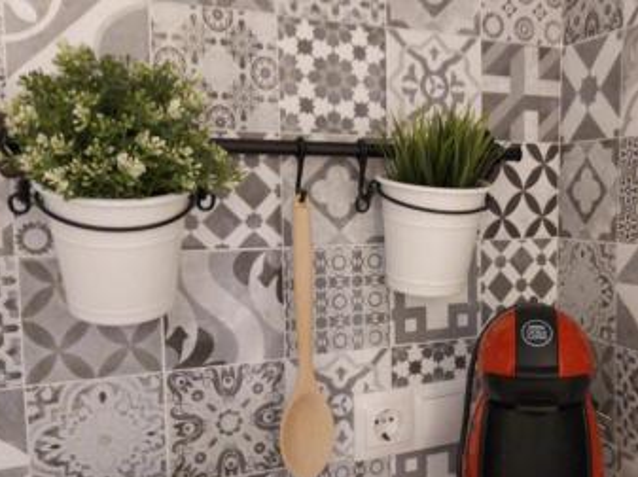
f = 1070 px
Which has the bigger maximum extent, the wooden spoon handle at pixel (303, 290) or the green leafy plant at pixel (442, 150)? wooden spoon handle
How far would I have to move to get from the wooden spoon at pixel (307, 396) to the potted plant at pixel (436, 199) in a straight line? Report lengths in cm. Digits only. 27.2
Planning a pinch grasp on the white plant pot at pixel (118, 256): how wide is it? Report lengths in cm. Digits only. 15.3
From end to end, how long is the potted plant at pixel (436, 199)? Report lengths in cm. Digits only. 21.3
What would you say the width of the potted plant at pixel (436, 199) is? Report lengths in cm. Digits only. 12.0
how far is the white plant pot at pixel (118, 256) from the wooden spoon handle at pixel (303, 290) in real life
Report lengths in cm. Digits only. 22.0
